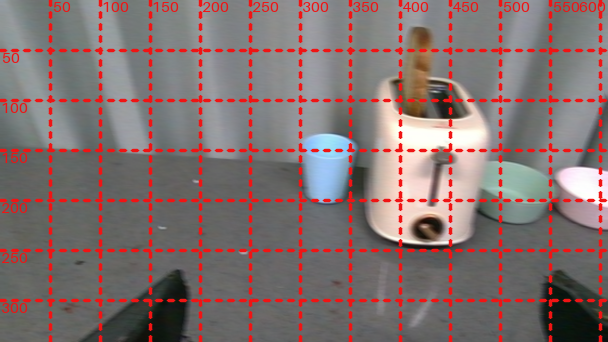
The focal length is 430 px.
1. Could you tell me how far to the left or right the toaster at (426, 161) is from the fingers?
right: 4.2 inches
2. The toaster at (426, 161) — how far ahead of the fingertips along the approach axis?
about 14.2 inches
